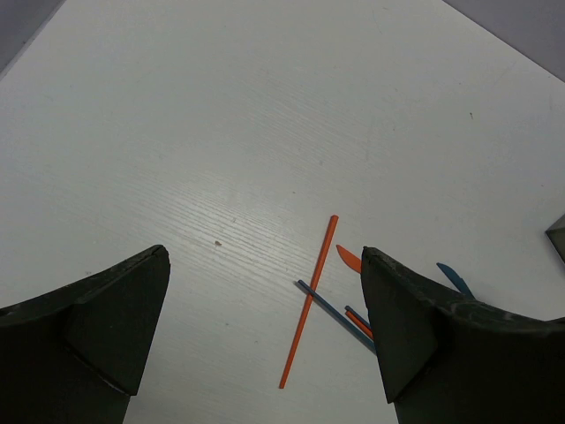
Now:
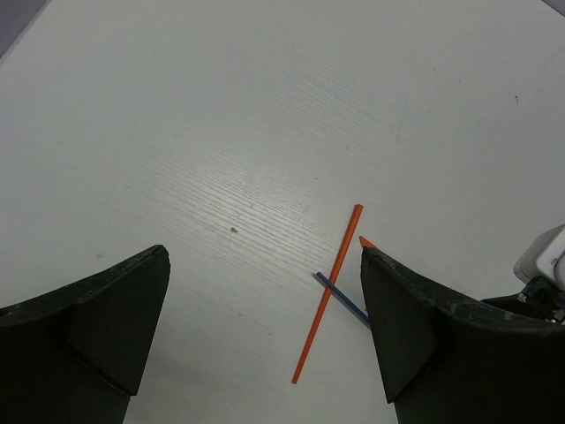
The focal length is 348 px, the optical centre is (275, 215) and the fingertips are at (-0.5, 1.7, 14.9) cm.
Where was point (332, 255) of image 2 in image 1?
[312, 263]
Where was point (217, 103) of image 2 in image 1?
[198, 125]
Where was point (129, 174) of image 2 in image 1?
[116, 193]
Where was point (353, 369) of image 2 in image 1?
[337, 372]
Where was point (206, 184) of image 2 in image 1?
[189, 200]
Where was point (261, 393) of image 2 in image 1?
[250, 400]
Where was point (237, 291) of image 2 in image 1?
[223, 301]
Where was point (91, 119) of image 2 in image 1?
[79, 141]
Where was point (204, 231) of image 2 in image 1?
[189, 246]
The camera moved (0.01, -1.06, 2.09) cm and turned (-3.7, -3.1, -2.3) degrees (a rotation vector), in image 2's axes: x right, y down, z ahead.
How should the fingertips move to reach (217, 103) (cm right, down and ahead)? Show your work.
Same point in image 1: (198, 125)
Lens distortion: small
With the camera's turn undone = (198, 125) rotated by (3.7, 3.1, 2.3) degrees = (220, 99)
Parallax in y = 99 - 103 = -4 px, too small to triangulate
Estimated depth ≈ 34.9 cm
Right of the camera = (x - centre x) * depth / focal length = (217 - 275) * 34.9 / 348 = -5.8 cm
Down from the camera = (y - centre y) * depth / focal length = (103 - 215) * 34.9 / 348 = -11.2 cm
Offset = (right, down, depth) - fingertips = (-5.8, -11.2, 34.9) - (-0.5, 1.7, 14.9) = (-5.3, -12.9, 20.0) cm
Between the fingers? no
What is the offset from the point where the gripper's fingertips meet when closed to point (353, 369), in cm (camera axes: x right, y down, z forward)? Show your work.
Same point in image 1: (337, 372)
Lens distortion: small
With the camera's turn undone = (337, 372) rotated by (3.7, 3.1, 2.3) degrees = (349, 350)
Parallax in y = 350 - 369 = -19 px
Pixels from centre = 350 - 215 = 135 px
Depth = (focal length * move down - pixels from centre * move ahead) / parallax = (348 * (-1.06) - 135 * 2.09) / (-19) = (-368.88 - 282.15) / (-19) = -651.03 / (-19) = 34.3 cm
Right of the camera = (x - centre x) * depth / focal length = (353 - 275) * 34.3 / 348 = 7.7 cm
Down from the camera = (y - centre y) * depth / focal length = (369 - 215) * 34.3 / 348 = 15.2 cm
Offset = (right, down, depth) - fingertips = (7.7, 15.2, 34.3) - (-0.5, 1.7, 14.9) = (8.2, 13.5, 19.4) cm
Between the fingers? no
